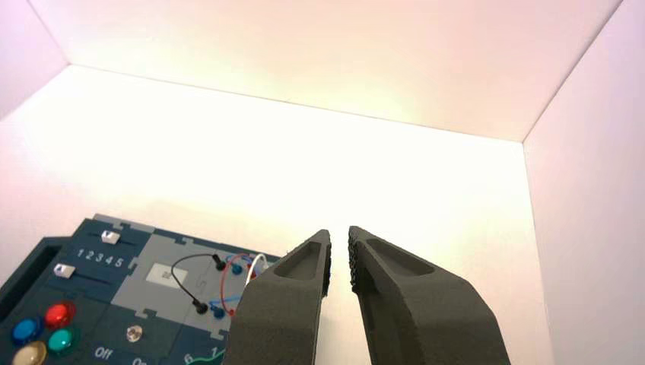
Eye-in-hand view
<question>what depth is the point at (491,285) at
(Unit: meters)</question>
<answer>About 0.504 m.</answer>
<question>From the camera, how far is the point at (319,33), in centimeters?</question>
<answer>Close to 61.1 cm.</answer>
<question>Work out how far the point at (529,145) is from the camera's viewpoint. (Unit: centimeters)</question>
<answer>Its depth is about 66.0 cm.</answer>
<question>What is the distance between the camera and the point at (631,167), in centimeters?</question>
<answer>Estimated at 38.6 cm.</answer>
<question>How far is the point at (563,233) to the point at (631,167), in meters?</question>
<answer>Approximately 0.139 m.</answer>
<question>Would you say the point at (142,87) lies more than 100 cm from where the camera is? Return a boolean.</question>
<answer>False</answer>
